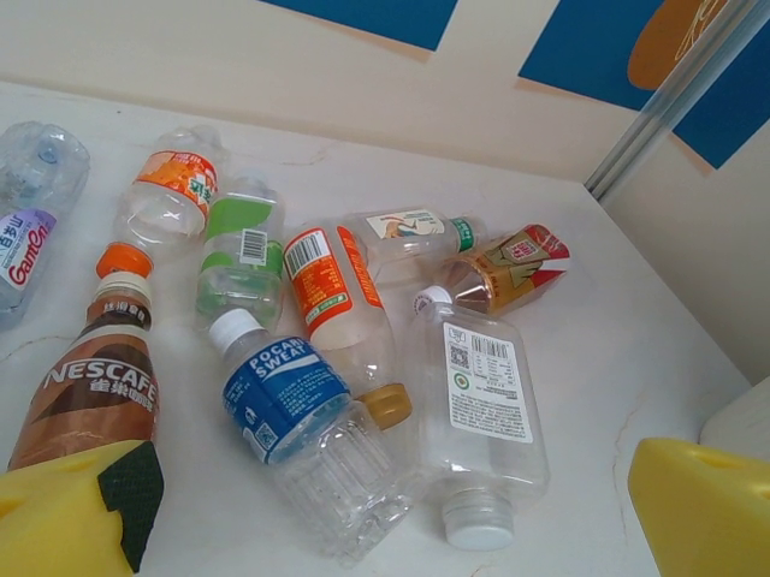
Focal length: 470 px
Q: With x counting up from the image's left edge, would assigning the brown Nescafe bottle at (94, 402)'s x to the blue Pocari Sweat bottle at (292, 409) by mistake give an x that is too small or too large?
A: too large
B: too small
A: B
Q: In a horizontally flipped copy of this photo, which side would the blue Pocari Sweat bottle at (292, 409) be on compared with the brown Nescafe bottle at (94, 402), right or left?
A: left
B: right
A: A
